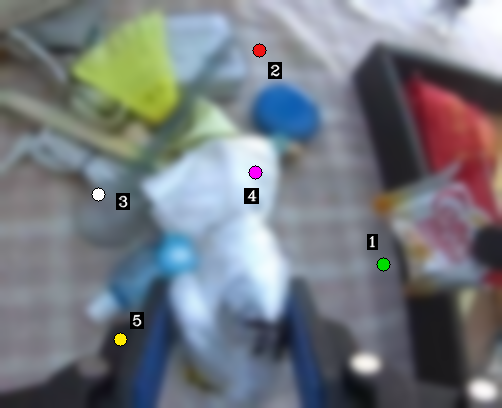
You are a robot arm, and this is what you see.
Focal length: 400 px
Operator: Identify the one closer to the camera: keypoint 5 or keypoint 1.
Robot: keypoint 5
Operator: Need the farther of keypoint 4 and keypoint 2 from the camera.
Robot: keypoint 2
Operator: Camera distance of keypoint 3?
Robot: 0.195m
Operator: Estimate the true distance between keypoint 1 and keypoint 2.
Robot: 0.193m
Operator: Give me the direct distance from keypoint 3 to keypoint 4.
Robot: 0.112m
